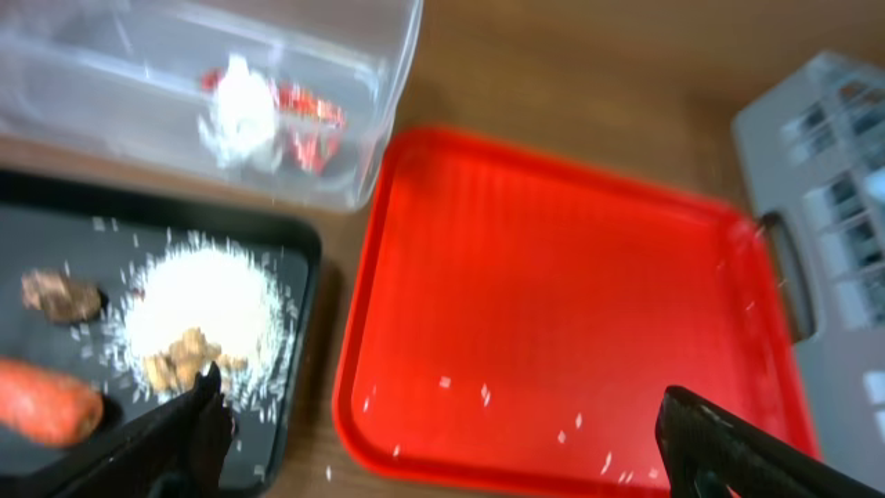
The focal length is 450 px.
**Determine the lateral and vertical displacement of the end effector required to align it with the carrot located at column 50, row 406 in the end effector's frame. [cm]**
21.7 to the left and 11.3 down

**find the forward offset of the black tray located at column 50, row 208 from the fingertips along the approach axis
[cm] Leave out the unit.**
22.9

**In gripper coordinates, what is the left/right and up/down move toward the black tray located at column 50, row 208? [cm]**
28.2 to the left and 4.1 down

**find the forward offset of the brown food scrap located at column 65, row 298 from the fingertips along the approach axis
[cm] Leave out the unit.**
16.1

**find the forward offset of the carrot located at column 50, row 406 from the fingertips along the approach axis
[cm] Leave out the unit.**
11.2

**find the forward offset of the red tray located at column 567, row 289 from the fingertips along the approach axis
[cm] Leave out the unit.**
27.4

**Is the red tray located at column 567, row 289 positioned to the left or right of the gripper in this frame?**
right

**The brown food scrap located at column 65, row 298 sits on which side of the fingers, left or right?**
left

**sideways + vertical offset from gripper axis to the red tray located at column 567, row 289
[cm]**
11.2 to the right and 13.5 down

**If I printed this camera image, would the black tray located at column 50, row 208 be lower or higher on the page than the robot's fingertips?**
higher

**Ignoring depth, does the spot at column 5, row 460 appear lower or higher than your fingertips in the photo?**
lower

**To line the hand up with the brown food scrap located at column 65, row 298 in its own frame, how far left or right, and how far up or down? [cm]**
23.1 to the left and 7.4 down

